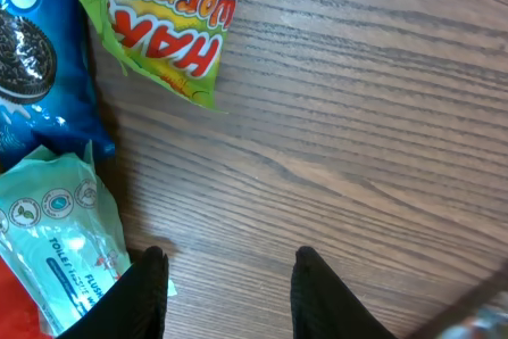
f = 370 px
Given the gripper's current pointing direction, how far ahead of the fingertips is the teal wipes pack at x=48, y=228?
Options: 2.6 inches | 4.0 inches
2.6 inches
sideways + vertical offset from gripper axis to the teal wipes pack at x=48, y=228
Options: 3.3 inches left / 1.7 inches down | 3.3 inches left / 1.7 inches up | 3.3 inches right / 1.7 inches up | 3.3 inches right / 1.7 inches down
3.3 inches left / 1.7 inches down
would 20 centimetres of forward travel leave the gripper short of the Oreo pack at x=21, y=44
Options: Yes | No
No
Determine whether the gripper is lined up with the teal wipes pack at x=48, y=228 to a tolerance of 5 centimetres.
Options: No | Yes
No
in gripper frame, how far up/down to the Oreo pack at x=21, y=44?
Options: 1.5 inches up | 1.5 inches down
1.5 inches up
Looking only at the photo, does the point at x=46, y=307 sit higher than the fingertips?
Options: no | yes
no
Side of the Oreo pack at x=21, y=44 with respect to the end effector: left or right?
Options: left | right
left
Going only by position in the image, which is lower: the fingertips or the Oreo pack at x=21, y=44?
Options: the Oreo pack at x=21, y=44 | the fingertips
the fingertips
